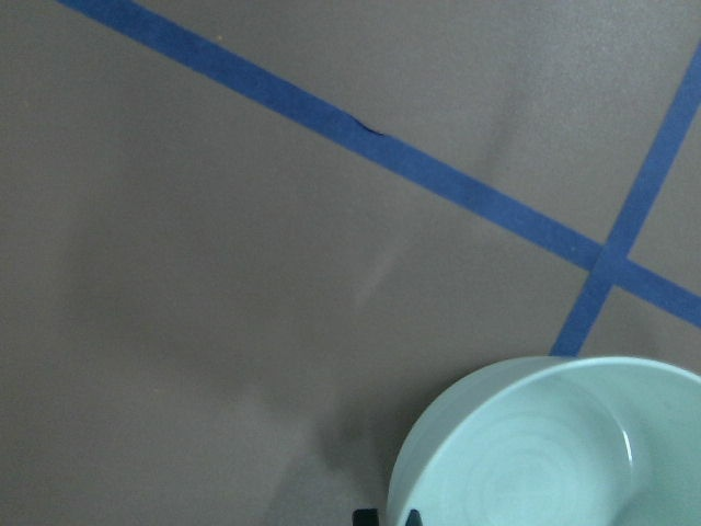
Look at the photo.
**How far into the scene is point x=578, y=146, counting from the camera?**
around 6.9 inches

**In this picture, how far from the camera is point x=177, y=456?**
around 6.9 inches

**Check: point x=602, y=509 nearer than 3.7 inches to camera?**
no

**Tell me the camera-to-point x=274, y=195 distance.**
around 6.6 inches

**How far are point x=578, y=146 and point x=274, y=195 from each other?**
around 4.2 inches

